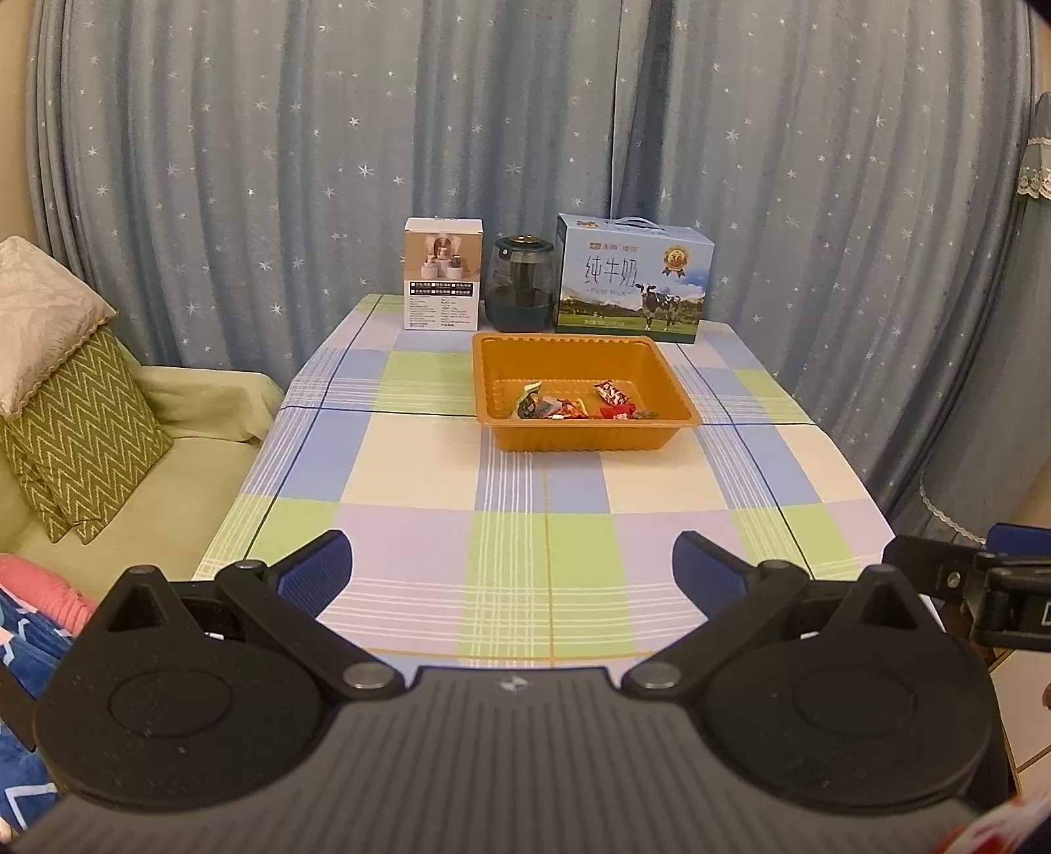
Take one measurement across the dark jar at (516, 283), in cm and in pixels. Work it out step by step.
Physical size ~ 11.2 cm
Opposite edges: (488, 283), (552, 284)
Size in pixels = sqrt((552 - 488)**2 + (284 - 283)**2) = 64 px
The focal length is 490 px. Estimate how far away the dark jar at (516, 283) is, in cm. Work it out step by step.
Distance from the camera = focal length * physical size / size in pixels = 490 * 11.2 / 64 = 85.8 cm
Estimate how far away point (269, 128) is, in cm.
81.6
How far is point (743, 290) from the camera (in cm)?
104.3
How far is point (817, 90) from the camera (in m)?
0.742
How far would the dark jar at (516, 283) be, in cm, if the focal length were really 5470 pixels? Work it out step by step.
Distance from the camera = focal length * physical size / size in pixels = 5470 * 11.2 / 64 = 957.2 cm
